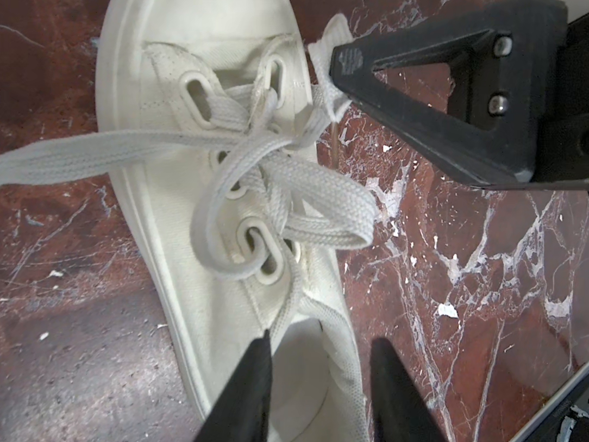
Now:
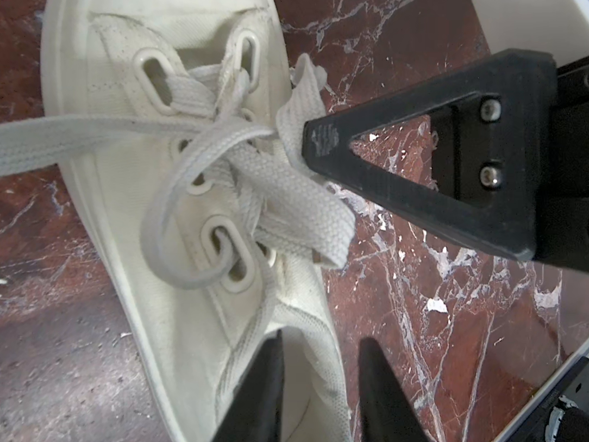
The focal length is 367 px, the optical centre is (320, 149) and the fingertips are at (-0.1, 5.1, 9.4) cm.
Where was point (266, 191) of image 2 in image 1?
[296, 190]
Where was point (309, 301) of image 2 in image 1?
[329, 296]
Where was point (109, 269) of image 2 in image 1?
[150, 265]
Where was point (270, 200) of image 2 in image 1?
[298, 201]
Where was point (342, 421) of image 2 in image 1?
[358, 406]
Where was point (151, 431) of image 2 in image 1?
[183, 416]
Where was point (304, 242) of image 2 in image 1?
[329, 231]
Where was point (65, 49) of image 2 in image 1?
[121, 73]
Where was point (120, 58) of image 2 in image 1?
[168, 80]
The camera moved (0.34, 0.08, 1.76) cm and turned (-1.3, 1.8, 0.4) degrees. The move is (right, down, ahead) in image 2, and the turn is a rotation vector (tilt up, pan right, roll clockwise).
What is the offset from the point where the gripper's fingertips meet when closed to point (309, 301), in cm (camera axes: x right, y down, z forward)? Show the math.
Same point in image 1: (329, 296)
Lens distortion: small
Without the rotation = (329, 296) rotated by (1.3, -1.8, -0.4) degrees = (318, 286)
Shift in y = 286 - 301 = -15 px
Pixels from centre = 286 - 149 = 137 px
Depth = (focal length × move down - pixels from centre × move ahead) / shift = (367 × 0.08 - 137 × 1.76) / (-15) = (29.36 - 241.12) / (-15) = -211.76 / (-15) = 14.1 cm
Right of the camera ≈ -0.5 cm
Down from the camera ≈ 5.5 cm
From the fingertips = (right, down, depth) - fingertips = (-0.5, 5.5, 14.1) - (-0.1, 5.1, 9.4) = (-0.4, 0.4, 4.7) cm
Between the fingers? no
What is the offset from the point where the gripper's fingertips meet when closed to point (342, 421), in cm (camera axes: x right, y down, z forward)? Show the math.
Same point in image 1: (358, 406)
Lens distortion: small
Without the rotation = (358, 406) rotated by (1.3, -1.8, -0.4) degrees = (348, 393)
Shift in y = 393 - 421 = -28 px
Pixels from centre = 393 - 149 = 244 px
Depth = (focal length × move down - pixels from centre × move ahead) / shift = (367 × 0.08 - 244 × 1.76) / (-28) = (29.36 - 429.44) / (-28) = -400.08 / (-28) = 14.3 cm
Right of the camera ≈ 0.8 cm
Down from the camera ≈ 9.9 cm
From the fingertips = (right, down, depth) - fingertips = (0.8, 9.9, 14.3) - (-0.1, 5.1, 9.4) = (0.9, 4.8, 4.9) cm
Between the fingers? no
